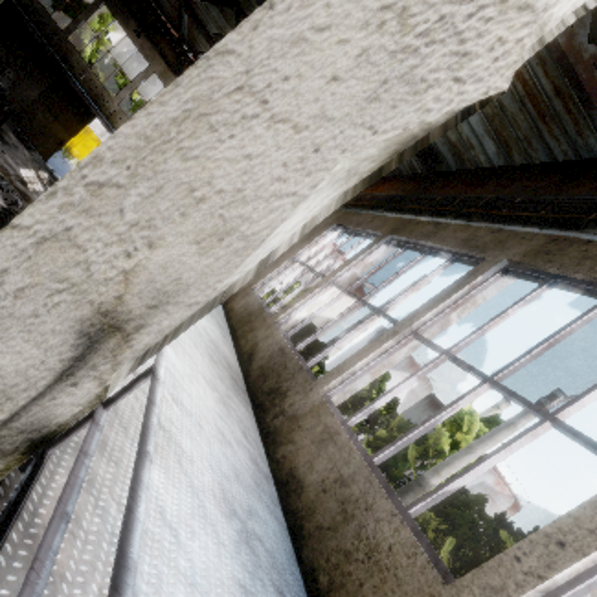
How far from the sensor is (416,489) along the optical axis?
12320 mm

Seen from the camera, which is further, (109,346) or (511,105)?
(511,105)

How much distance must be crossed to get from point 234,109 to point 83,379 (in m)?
0.72

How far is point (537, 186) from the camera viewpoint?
29.3 feet

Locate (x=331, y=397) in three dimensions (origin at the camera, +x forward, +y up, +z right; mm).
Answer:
(7374, -1237, 361)

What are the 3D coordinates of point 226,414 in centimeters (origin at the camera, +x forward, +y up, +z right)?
(632, -127, -80)

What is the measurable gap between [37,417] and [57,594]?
2.50 ft

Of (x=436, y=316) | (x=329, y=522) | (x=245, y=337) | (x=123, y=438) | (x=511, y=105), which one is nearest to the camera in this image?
(x=123, y=438)

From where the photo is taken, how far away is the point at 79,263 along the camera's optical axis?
4.35ft

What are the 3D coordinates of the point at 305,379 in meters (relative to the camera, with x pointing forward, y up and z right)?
(7.97, -1.10, 0.05)

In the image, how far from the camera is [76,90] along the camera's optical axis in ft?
102

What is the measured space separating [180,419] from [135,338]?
3271 mm

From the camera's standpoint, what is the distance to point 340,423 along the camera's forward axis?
21.4 feet

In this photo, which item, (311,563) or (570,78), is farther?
(570,78)

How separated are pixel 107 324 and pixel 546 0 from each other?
1.18 m

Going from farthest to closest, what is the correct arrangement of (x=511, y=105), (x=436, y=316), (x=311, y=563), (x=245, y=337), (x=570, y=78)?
(x=245, y=337) > (x=511, y=105) > (x=436, y=316) > (x=570, y=78) > (x=311, y=563)

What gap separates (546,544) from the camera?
3677 mm

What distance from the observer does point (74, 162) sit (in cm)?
4352

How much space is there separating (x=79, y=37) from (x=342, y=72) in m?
39.1

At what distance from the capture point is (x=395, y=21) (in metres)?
1.37

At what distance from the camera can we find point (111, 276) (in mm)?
1344

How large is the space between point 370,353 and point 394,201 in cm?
628

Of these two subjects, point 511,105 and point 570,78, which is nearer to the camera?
point 570,78
